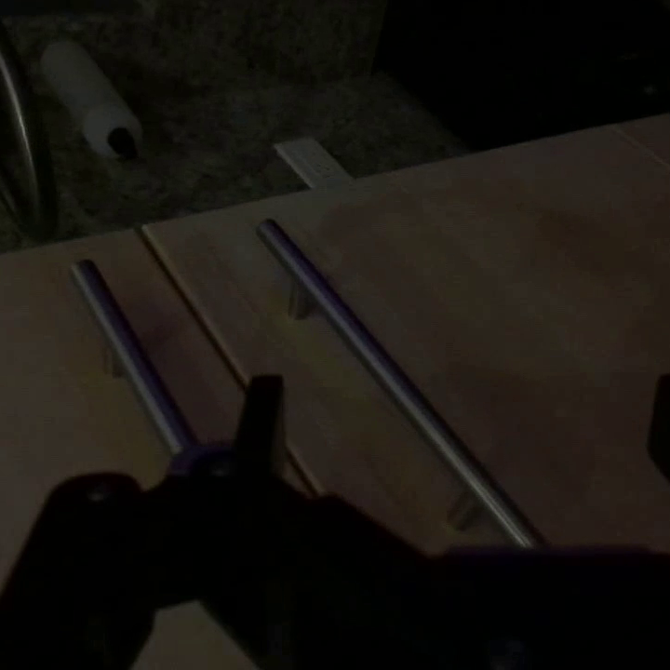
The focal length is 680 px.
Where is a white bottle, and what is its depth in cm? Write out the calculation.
Pixel: (112, 128)
Opposite edges: (71, 115), (112, 85)
Span in pixels = sqrt((112 - 71)^2 + (115 - 85)^2) = 51 px
Real span ≈ 5.9 cm
Depth = focal length * real span / span in pixels = 680 * 5.9 / 51 = 78.7 cm
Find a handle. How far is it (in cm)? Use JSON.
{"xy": [310, 282], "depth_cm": 31.1}
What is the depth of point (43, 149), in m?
0.564
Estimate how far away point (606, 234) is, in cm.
45.0
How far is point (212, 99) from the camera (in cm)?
100.9
